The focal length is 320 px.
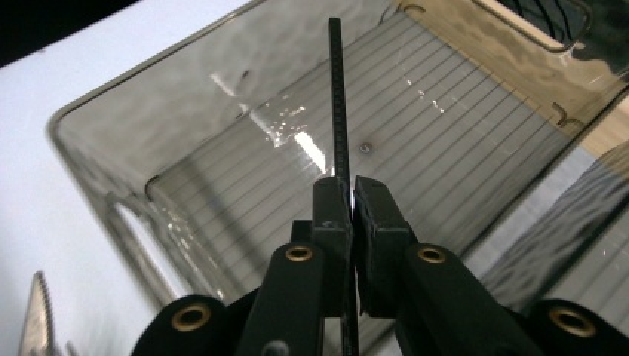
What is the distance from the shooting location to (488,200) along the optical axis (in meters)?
0.20

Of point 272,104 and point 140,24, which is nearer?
point 272,104

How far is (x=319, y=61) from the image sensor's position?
240mm

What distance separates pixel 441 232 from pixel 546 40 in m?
0.14

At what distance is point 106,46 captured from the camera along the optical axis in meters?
0.26

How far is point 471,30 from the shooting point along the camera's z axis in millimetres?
239

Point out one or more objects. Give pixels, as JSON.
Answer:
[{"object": "black chopstick", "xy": [338, 95]}]

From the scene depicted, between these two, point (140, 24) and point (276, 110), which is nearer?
point (276, 110)

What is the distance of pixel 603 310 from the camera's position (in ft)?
0.56

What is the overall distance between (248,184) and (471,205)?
0.14 metres

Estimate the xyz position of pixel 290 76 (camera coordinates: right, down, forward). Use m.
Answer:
(-0.017, -0.072, 0.230)

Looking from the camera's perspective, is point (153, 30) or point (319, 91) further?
point (153, 30)

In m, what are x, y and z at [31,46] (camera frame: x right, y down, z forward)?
(-0.235, -0.109, 0.267)

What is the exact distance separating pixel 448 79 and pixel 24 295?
301 mm

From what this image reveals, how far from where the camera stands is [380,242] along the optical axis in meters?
0.07

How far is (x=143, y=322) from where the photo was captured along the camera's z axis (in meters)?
0.17

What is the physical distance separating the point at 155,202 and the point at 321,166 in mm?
107

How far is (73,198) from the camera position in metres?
0.21
